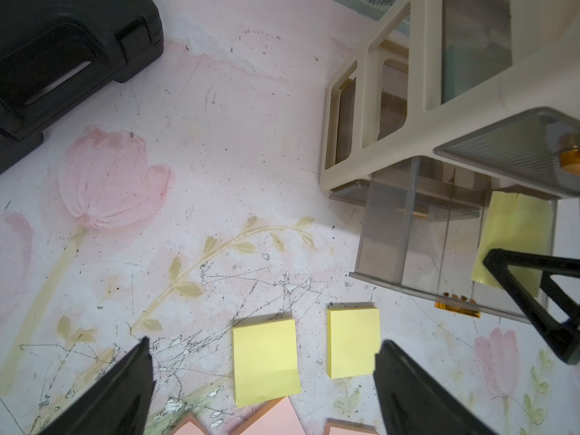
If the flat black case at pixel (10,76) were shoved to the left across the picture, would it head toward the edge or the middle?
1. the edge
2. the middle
1

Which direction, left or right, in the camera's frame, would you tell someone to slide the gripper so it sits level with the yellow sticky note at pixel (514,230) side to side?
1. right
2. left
1

